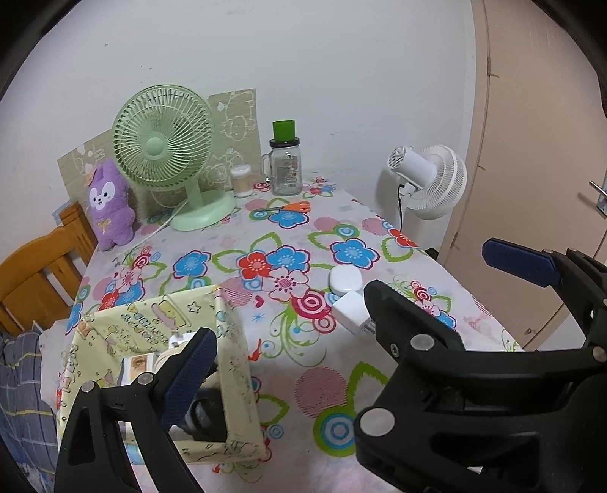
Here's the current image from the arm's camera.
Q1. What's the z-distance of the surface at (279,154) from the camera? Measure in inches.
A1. The depth is 19.5 inches.

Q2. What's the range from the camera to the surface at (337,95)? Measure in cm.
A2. Depth: 56.7 centimeters.

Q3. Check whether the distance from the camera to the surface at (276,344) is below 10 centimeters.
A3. No.

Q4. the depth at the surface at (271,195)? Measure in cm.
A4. That's 57.0 centimeters.

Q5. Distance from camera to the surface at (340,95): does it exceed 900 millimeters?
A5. No.

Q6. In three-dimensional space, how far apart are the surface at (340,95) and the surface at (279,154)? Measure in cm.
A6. 31.8 centimeters

